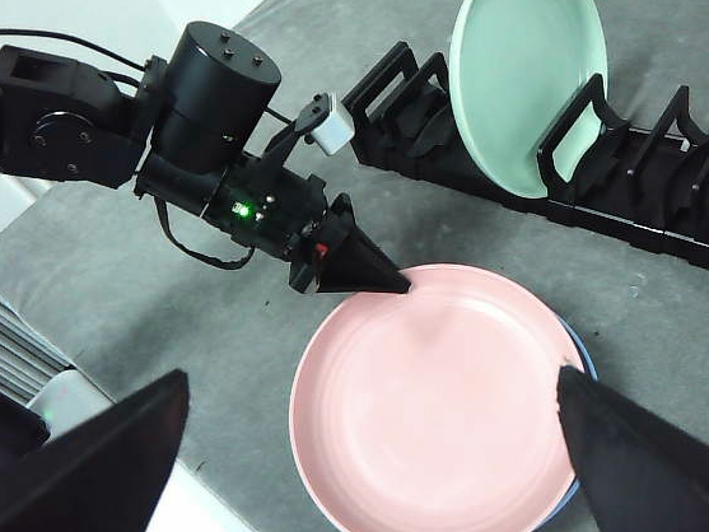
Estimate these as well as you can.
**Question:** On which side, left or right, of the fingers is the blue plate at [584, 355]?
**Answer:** right

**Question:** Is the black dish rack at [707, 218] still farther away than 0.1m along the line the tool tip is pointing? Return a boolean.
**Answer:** True

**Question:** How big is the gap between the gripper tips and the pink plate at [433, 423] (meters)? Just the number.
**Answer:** 0.316

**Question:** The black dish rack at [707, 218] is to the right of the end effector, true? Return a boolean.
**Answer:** True

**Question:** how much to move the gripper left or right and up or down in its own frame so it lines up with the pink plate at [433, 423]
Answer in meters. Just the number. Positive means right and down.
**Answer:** [0.044, 0.199]

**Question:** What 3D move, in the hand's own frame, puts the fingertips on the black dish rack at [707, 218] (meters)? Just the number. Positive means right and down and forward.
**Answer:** [0.254, 0.065, 0.313]

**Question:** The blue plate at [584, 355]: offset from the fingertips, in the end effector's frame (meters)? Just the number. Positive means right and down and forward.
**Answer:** [0.147, 0.142, 0.242]

